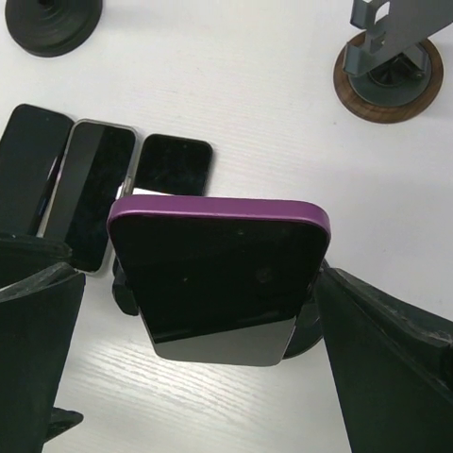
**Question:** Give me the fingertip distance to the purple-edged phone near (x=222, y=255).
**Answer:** The fingertips are 0.025 m from the purple-edged phone near (x=222, y=255).

